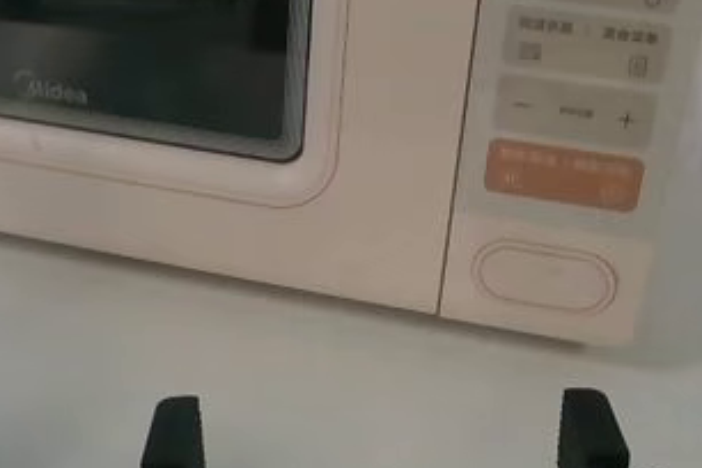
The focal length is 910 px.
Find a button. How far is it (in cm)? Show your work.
Position in the image: (515, 274)
Opposite edges: (474, 264), (613, 287)
Size in pixels = sqrt((613 - 474)^2 + (287 - 264)^2) = 141 px
Real size: about 5.5 cm
Depth = focal length * real size / size in pixels = 910 * 5.5 / 141 = 35.5 cm
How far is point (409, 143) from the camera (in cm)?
35.8
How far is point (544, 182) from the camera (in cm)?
35.0
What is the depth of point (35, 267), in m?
0.416
